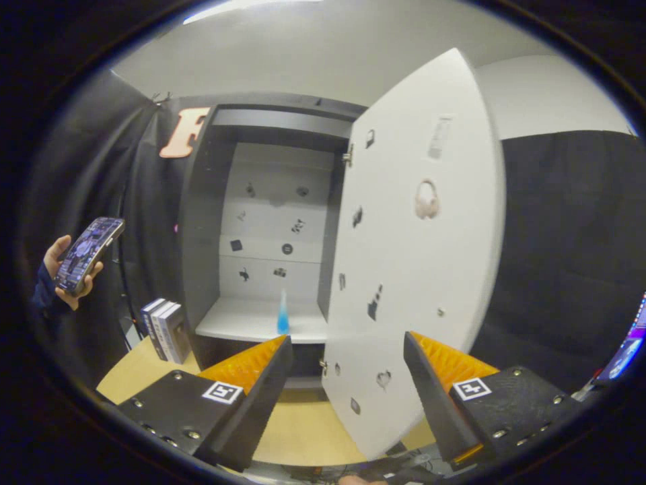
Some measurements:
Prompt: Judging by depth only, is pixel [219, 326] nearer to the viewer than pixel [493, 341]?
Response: Yep

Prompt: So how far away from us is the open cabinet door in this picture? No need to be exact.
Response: 22 cm

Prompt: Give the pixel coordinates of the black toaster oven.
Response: I'd need a view that shows the black toaster oven, and this one doesn't.

